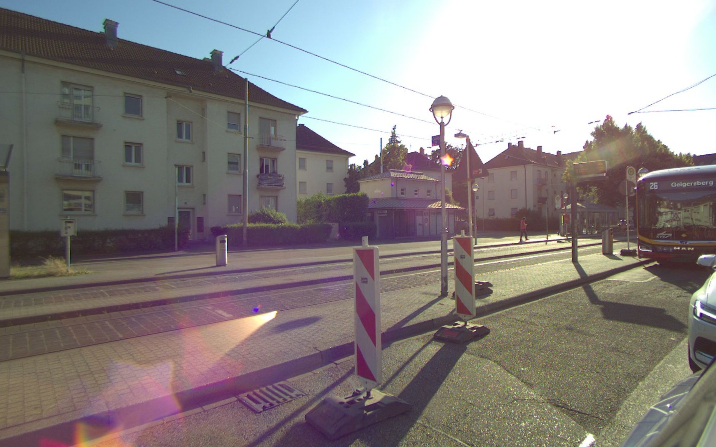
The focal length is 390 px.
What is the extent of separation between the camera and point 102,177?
2222cm

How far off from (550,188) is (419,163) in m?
23.1

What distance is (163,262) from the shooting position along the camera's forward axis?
50.3 ft

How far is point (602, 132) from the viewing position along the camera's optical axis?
51647mm

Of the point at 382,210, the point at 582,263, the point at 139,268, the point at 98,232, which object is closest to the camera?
the point at 582,263

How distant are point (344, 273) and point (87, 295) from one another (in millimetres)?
6098

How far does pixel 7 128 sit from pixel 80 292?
16.8m

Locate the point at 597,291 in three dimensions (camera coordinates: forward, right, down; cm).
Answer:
(821, 500, 137)

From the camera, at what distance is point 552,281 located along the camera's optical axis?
869cm

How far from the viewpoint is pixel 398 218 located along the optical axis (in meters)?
36.0

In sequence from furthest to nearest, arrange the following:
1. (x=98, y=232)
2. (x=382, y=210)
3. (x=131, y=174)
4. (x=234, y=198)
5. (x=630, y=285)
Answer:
(x=382, y=210), (x=234, y=198), (x=131, y=174), (x=98, y=232), (x=630, y=285)

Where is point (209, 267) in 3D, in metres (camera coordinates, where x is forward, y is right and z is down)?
(12.69, -4.89, 1.40)

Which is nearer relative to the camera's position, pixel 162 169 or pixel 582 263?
pixel 582 263

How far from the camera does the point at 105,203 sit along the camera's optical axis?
22379mm

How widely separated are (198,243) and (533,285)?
2121 centimetres

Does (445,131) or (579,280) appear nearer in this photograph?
(445,131)

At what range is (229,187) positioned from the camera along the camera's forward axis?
90.0ft

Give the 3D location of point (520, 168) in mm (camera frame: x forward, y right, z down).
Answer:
(62034, 25894, -8373)

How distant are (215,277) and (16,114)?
17.5m

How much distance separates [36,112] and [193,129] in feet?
27.6

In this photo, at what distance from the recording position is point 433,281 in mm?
9793

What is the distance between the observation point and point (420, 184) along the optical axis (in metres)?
38.2

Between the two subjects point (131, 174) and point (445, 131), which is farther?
point (131, 174)
